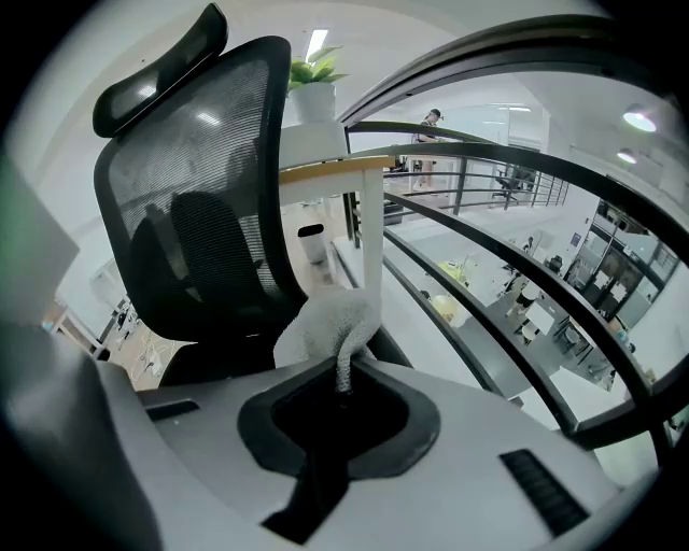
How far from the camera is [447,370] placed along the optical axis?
49.3 cm

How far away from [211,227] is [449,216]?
1.637 ft

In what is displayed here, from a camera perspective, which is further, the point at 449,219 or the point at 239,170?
the point at 449,219

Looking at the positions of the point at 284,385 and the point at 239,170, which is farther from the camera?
the point at 239,170

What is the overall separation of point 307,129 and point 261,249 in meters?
0.26

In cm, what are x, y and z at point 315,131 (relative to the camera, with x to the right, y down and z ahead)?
(-6.0, -29.4, 26.0)

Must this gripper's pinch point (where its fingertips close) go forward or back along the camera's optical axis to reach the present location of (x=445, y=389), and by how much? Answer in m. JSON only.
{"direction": "back", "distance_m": 0.048}

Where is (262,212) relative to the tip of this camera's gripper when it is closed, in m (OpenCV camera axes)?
(-0.109, -0.143, 0.096)

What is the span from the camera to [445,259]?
1509 millimetres

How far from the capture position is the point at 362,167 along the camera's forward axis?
309mm

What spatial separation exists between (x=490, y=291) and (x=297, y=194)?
4.06 m

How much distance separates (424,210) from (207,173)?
0.51 metres

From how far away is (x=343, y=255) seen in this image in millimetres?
1260

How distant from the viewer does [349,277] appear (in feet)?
3.69

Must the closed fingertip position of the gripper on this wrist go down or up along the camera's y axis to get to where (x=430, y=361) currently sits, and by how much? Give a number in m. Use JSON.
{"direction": "down", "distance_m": 0.267}

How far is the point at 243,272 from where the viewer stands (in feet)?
0.77

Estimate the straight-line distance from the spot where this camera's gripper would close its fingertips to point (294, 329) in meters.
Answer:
0.04

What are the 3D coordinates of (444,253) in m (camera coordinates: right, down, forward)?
(0.970, -0.234, 1.452)

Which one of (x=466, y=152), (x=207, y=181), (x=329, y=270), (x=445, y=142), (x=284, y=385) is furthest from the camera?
(x=329, y=270)

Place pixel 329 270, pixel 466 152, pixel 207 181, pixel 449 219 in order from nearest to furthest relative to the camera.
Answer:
pixel 207 181, pixel 466 152, pixel 449 219, pixel 329 270

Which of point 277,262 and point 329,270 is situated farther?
point 329,270

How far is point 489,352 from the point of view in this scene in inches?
84.02

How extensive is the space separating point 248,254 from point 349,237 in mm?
1216

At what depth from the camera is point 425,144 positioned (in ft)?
1.06

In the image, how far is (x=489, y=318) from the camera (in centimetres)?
31.8

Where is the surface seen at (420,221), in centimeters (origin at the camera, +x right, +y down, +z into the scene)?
(76.8, -57.7, 153.7)

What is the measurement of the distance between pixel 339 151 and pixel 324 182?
77 mm
